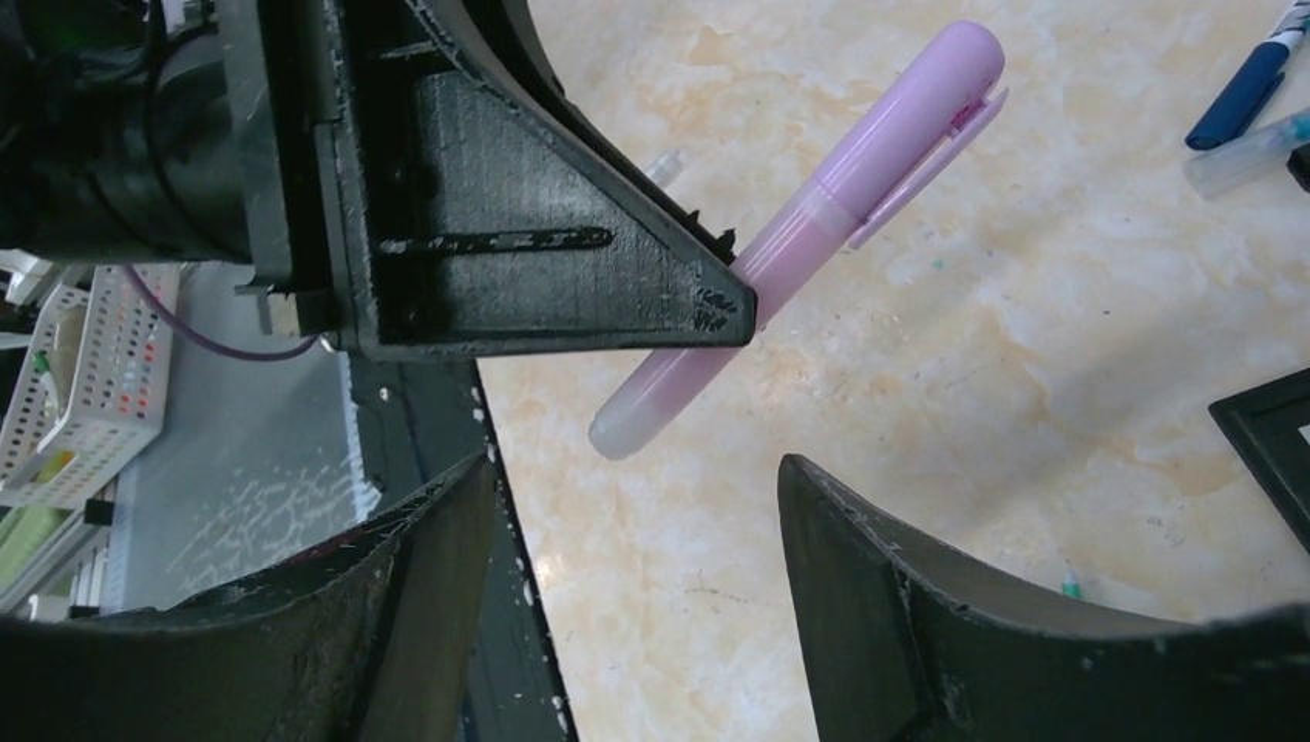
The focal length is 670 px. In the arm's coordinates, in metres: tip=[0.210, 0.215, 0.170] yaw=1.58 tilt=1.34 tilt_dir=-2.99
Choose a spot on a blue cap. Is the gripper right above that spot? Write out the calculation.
Blue cap: at (1235, 108)
Going straight down, the gripper lands at: (854, 565)
Offset right in the image ~ 0.164 m
Offset up in the image ~ 0.145 m
Image right, in the arm's axes = (cos(yaw), sin(yaw)) = (cos(1.58), sin(1.58)) = (-0.009, 1.000)
Image up, in the arm's axes = (-sin(yaw), cos(yaw)) = (-1.000, -0.009)
Move = offset right * image right + offset up * image up = 0.164 * (-0.009, 1.000) + 0.145 * (-1.000, -0.009) = (-0.146, 0.163) m
Goal = tip + move = (0.210, 0.215) + (-0.146, 0.163) = (0.064, 0.378) m
Length of the move = sqrt((-0.146)**2 + 0.163**2) = 0.219 m
Lined up (within 0.02 m)? 0.219 >= 0.02, so no
